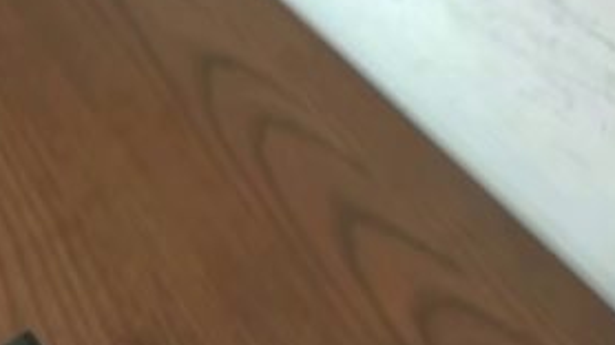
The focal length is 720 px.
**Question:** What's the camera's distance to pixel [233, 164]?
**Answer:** 0.57 m.

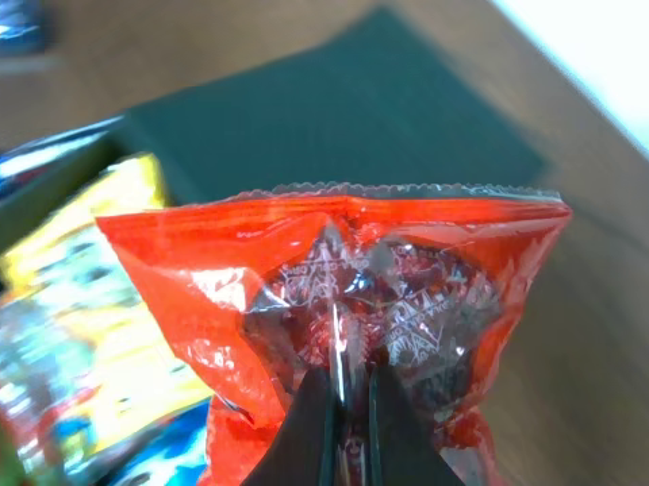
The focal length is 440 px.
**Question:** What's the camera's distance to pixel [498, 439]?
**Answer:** 0.30 m.

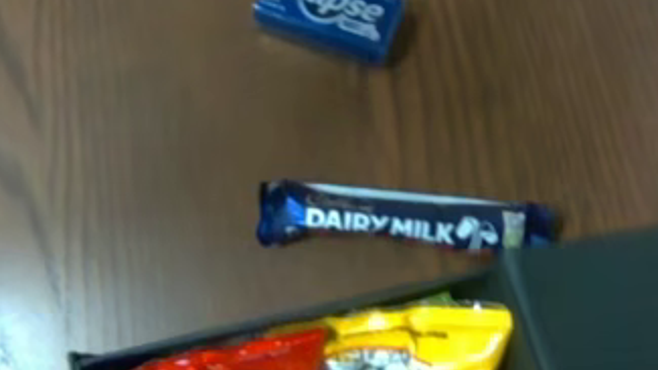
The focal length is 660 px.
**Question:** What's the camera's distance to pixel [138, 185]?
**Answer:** 0.36 m.

